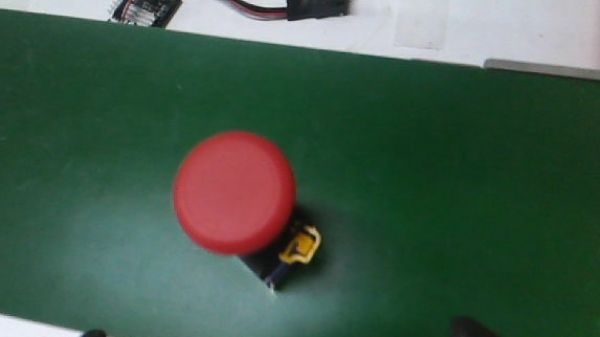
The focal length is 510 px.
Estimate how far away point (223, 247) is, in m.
0.156
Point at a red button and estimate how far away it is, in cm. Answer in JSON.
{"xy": [235, 192], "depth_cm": 15.7}
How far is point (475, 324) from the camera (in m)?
0.109
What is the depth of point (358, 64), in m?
0.242
